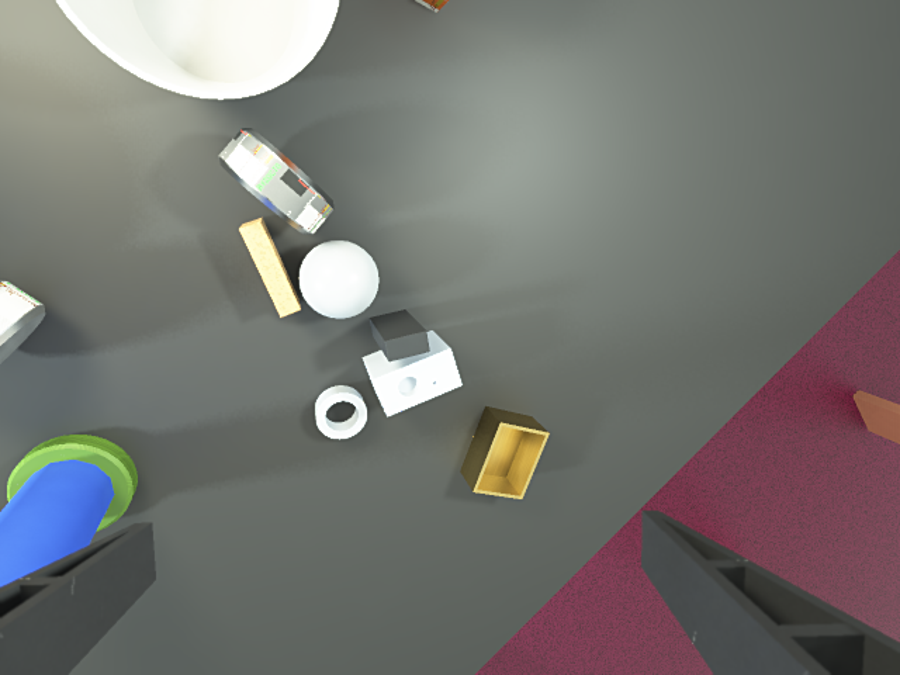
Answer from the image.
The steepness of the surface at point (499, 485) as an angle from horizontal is 89 degrees.
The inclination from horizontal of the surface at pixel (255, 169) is 24 degrees.
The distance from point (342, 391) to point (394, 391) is 6.2 cm.
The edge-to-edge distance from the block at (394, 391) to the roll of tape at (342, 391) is 1.5 cm.
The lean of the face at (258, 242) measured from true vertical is 90 degrees.
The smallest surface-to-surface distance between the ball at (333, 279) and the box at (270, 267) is 0.6 cm.
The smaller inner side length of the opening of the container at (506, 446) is 5.5 cm.
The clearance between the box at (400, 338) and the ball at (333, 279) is 2.0 cm.
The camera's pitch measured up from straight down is 25 degrees.
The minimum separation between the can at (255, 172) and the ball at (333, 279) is 1.2 cm.
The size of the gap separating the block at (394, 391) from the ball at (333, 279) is 5.4 cm.
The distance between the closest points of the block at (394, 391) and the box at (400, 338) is 1.2 cm.
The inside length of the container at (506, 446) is 7.5 cm.
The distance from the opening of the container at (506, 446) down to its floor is 3.8 cm.
